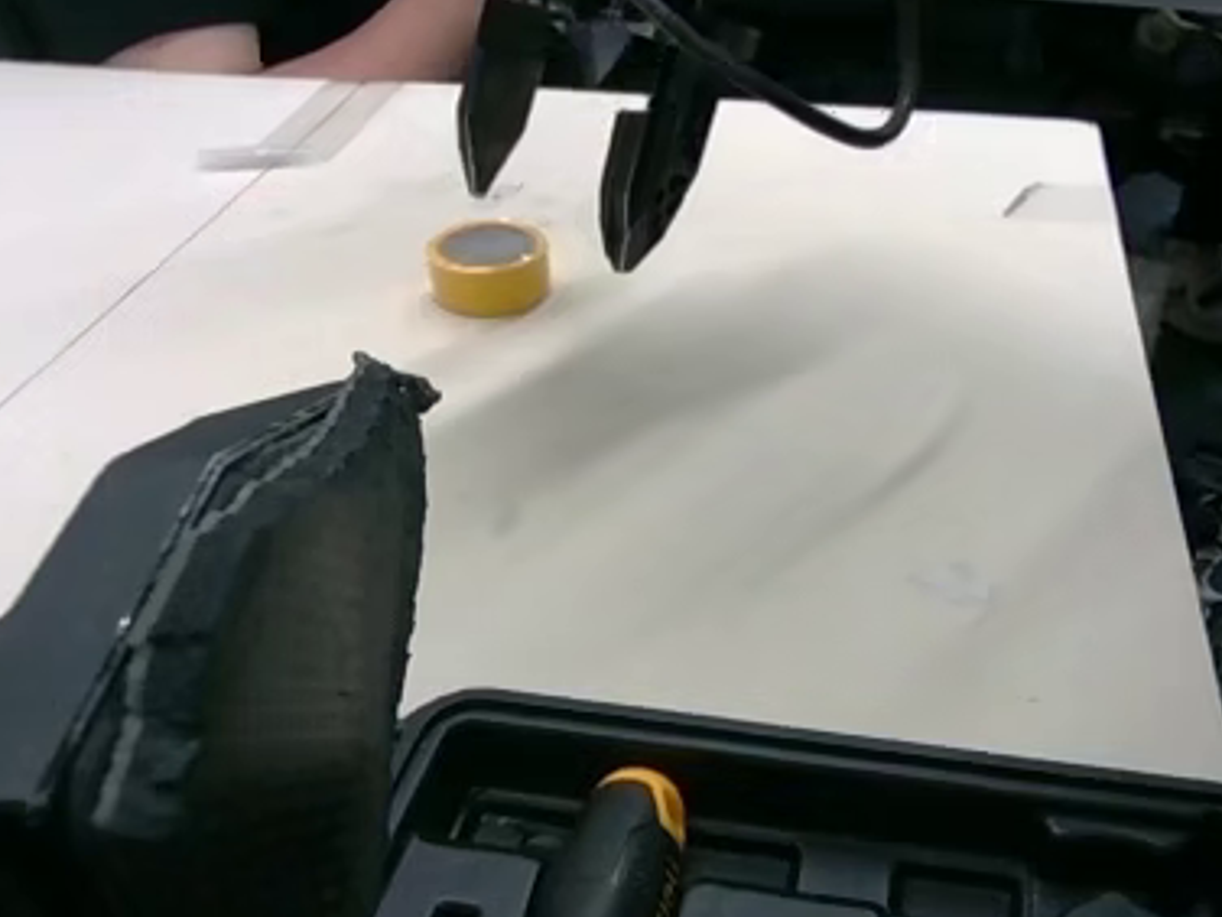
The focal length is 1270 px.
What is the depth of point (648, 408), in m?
0.43
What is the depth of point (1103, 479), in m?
0.40
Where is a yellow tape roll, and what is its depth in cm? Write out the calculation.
Position in the image: (489, 268)
Edge pixels: (430, 269), (547, 269)
Apparent size = 547 - 430 = 117 px
Actual size ≈ 4.3 cm
Depth = focal length × actual size / apparent size = 1270 × 4.3 / 117 = 46.7 cm
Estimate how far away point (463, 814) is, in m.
0.27
